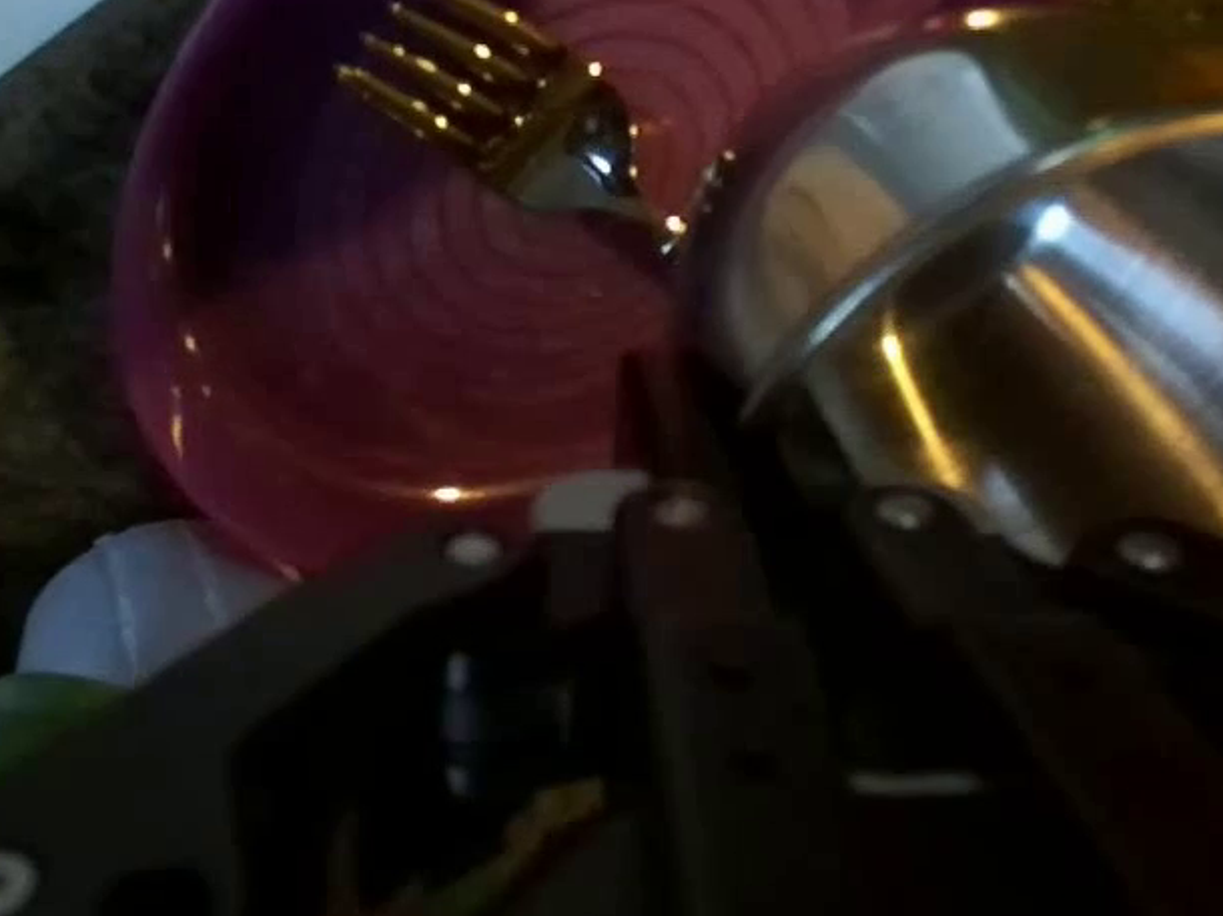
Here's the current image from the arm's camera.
If we cropped this photo down to only its right half, would the purple lid located at [383, 315] still be in it? no
Which vertical line of a 3x3 composition grid lies closer to the silver bowl located at [1115, 275]: left or right? right
